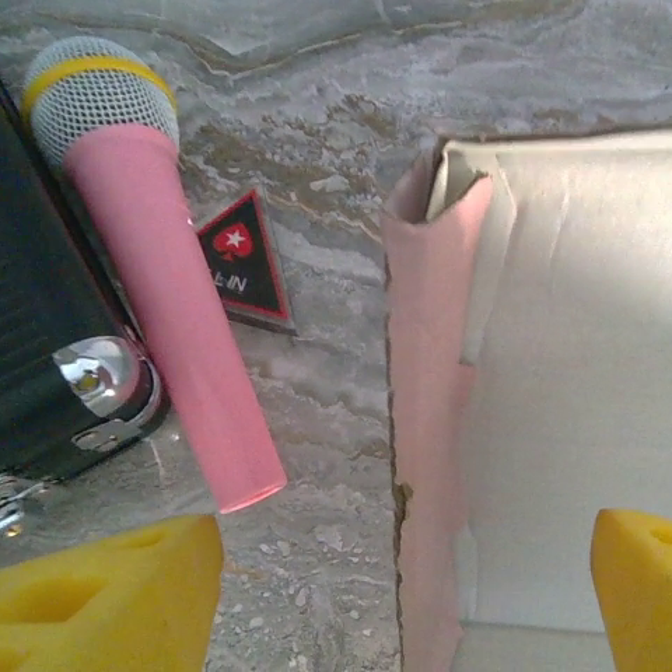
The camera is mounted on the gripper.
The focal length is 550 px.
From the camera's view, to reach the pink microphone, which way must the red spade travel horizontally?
Left.
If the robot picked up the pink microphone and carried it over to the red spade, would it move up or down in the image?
Down.
